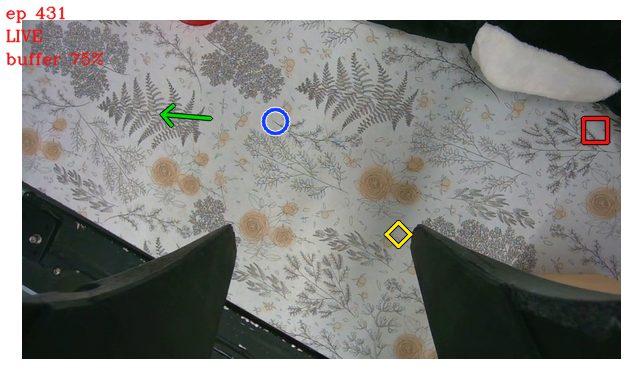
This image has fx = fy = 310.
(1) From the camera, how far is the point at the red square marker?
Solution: 37.4 centimeters
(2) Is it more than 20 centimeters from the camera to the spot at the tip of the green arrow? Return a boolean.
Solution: true
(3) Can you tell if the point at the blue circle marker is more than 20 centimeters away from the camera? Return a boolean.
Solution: true
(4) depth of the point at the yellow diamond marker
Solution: 39.8 centimeters
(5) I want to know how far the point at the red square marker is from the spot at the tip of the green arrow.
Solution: 56.5 centimeters
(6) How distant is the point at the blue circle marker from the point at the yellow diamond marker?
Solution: 22.2 centimeters
